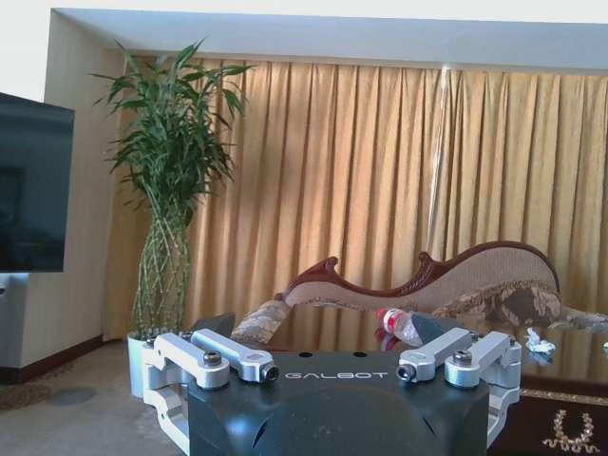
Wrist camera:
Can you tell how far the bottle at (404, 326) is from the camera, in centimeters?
83.2 cm.
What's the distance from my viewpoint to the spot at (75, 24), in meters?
2.397 m.
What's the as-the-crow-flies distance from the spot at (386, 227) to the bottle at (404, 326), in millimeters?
2033 mm.
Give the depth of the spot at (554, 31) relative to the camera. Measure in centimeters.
205.2 cm.
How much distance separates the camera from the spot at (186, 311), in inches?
113.5 in.
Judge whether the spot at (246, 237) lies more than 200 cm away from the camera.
Yes.
